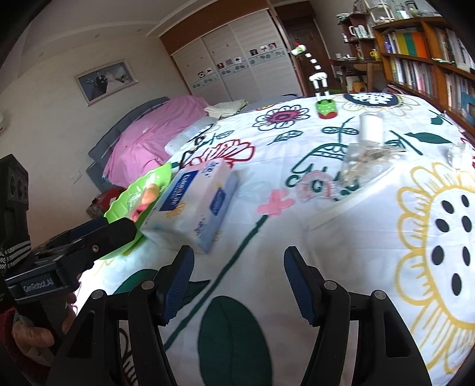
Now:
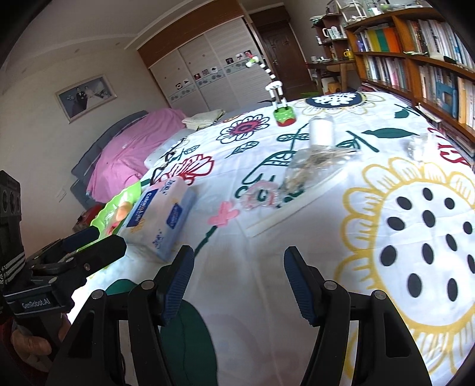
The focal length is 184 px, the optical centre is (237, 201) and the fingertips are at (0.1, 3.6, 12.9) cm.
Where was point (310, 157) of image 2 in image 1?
[366, 152]
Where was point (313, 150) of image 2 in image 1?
[366, 145]
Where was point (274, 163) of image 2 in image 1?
[323, 155]
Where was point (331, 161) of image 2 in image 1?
[384, 158]
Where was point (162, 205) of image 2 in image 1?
[205, 188]
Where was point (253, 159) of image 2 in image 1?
[300, 148]
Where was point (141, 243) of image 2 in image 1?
[180, 230]
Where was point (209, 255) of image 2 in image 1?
[262, 247]
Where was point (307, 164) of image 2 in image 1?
[363, 159]
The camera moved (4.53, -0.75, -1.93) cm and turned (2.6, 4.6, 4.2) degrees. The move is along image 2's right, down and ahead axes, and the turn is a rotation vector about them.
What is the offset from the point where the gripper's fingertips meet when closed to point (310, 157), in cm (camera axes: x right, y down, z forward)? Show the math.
Same point in image 1: (366, 152)
Lens distortion: too large to triangulate
Estimated depth ≈ 20.7 cm
Right of the camera ≈ 8.9 cm
Down from the camera ≈ -5.4 cm
Offset = (right, down, depth) − fingertips = (8.9, -5.4, 20.7) − (0.1, 3.6, 12.9) = (8.8, -9.0, 7.8) cm
If I closed now, would that point be between the fingertips? no
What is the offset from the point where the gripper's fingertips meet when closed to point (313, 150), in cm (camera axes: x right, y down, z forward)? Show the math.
Same point in image 1: (366, 145)
Lens distortion: too large to triangulate
Estimated depth ≈ 21.7 cm
Right of the camera ≈ 9.8 cm
Down from the camera ≈ -6.6 cm
Offset = (right, down, depth) − fingertips = (9.8, -6.6, 21.7) − (0.1, 3.6, 12.9) = (9.7, -10.2, 8.8) cm
If I closed now, would that point be between the fingertips? no
